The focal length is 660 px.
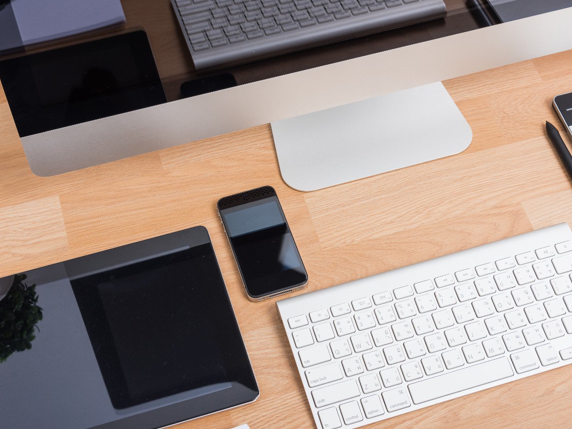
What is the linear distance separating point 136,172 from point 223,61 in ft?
0.69

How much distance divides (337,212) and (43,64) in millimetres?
341

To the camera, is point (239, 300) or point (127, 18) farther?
point (239, 300)

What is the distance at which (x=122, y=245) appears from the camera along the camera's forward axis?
711 mm

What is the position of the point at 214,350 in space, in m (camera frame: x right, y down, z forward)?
(-0.07, 0.13, 0.65)

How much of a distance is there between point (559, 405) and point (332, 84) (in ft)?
1.25

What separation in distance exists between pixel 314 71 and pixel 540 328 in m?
0.34

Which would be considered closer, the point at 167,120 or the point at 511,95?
the point at 167,120

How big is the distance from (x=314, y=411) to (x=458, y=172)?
32cm

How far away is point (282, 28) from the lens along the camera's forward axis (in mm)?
607

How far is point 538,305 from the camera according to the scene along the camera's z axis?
668mm

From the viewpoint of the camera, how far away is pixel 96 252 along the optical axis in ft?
2.32

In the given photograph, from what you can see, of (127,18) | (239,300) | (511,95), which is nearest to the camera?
(127,18)

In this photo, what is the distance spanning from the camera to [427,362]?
2.11ft

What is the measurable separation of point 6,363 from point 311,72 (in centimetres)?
41

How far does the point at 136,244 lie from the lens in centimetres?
71

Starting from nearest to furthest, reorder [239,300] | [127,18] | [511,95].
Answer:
[127,18], [239,300], [511,95]

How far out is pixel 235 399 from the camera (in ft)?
2.07

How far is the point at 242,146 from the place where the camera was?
2.54 feet

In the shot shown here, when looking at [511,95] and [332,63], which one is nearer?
[332,63]

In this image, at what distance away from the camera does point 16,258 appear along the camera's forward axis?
71 cm

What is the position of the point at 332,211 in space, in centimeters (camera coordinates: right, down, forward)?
(5, 0, 73)

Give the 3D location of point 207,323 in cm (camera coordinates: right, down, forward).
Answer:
(-8, 11, 67)
